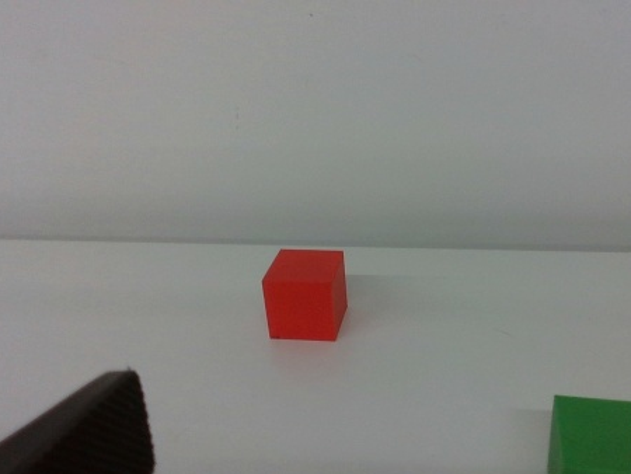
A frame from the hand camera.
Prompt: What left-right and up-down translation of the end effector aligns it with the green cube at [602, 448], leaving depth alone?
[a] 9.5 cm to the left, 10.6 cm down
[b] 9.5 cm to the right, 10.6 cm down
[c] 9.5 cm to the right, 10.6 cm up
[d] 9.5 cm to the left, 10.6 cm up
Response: b

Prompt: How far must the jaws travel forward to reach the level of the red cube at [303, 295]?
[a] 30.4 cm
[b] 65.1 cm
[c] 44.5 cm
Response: a

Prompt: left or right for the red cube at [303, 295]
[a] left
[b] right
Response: a

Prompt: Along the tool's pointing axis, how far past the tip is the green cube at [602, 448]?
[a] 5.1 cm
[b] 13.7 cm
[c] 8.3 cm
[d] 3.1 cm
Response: b

